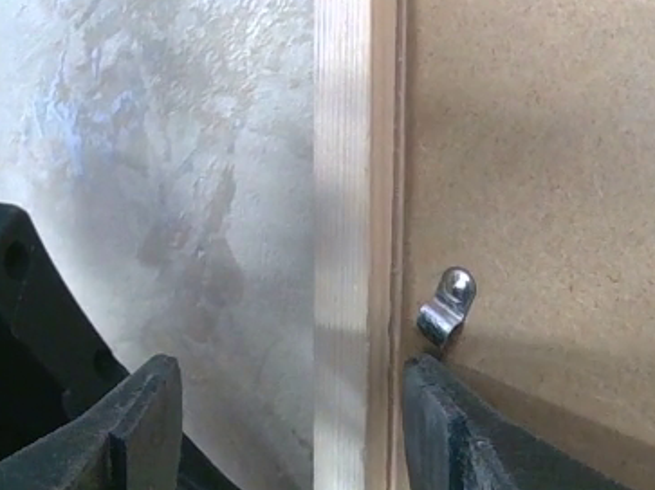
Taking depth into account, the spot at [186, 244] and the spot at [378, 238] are 3.2in apart.
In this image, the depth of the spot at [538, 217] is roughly 5.2in.
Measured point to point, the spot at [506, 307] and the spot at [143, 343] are 5.4in apart.
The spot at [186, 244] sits 8.6in from the camera.
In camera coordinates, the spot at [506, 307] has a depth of 5.5in.
